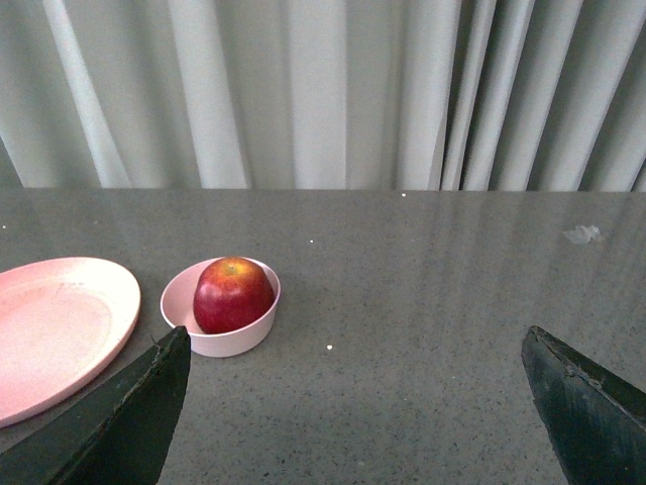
[request] How big is the gap between the gripper tips and the plate at (55, 328)? In mm, please.
[reply] 445
[request] The bowl at (224, 340): lateral and vertical shift needed to align the TCP? In mm, please. Count right and up as positive.
[reply] (-99, -187)
[request] Lateral offset, tool tip to the apple at (232, 295)? In mm, please. Use signs: + is right.
[reply] -94
[request] Along the tool's pointing axis, how far past the tip is the bowl at (224, 340)? In mm, please.
[reply] 199
